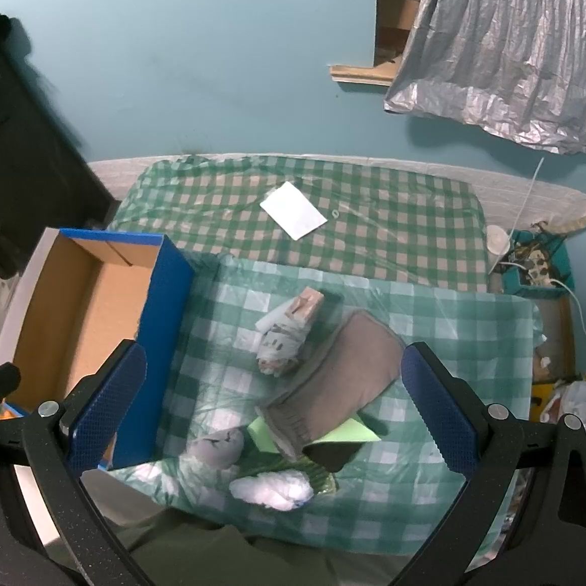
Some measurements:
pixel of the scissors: No scissors in view
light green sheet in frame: Yes
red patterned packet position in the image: Red patterned packet not visible
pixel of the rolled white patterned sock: (283,342)
